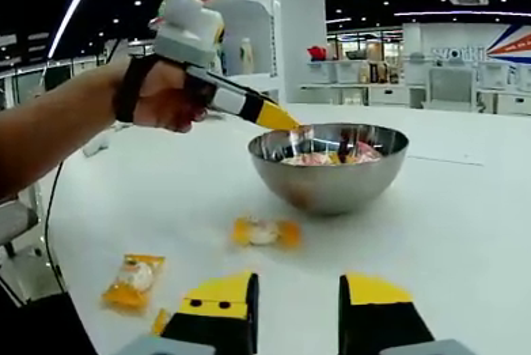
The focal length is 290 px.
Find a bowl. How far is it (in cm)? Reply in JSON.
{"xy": [317, 189], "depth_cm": 28.2}
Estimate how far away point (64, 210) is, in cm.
35.9
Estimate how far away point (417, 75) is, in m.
2.251
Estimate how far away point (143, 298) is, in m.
0.194
